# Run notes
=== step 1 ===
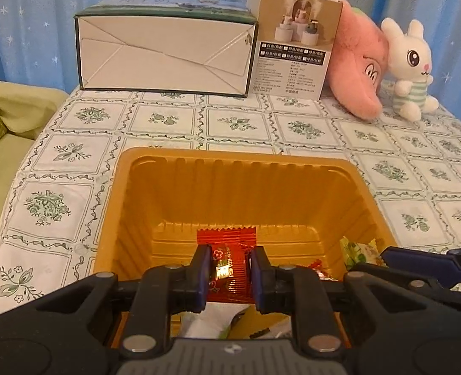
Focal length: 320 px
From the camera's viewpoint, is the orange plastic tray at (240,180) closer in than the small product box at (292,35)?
Yes.

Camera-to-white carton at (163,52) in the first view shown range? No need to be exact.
Maybe 43 centimeters.

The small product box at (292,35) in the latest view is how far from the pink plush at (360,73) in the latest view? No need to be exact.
About 14 centimeters apart.

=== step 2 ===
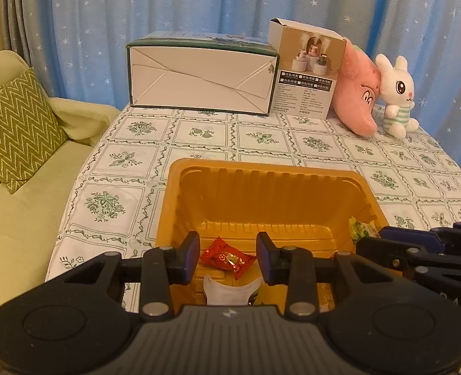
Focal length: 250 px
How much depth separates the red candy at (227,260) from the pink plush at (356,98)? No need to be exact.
That's about 23 centimeters.

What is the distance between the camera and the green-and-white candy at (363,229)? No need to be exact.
17 centimeters or so.

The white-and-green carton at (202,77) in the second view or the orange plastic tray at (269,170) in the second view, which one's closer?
The orange plastic tray is closer.

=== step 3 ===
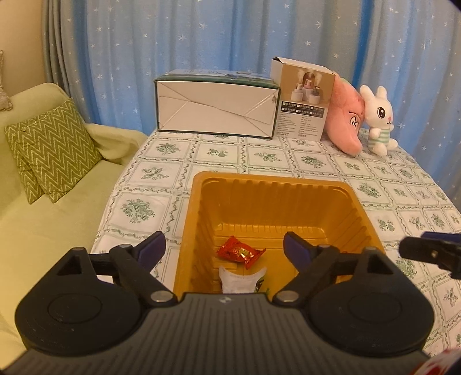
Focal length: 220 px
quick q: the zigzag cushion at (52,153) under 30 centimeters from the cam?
No.

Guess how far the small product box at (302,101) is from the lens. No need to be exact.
Roughly 46 centimeters.

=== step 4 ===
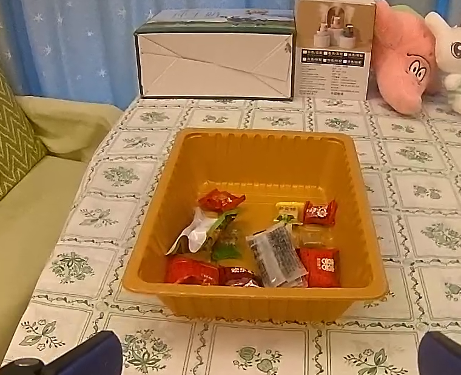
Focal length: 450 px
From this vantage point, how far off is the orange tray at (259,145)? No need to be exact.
56 centimeters from the camera.

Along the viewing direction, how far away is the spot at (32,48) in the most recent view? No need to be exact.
Estimated at 136 centimeters.

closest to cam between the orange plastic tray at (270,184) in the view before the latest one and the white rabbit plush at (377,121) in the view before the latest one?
It looks like the orange plastic tray is nearer.

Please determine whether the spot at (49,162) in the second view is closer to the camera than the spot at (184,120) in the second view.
No.

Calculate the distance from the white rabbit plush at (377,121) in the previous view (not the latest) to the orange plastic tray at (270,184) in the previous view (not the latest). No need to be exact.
That's roughly 42 centimeters.

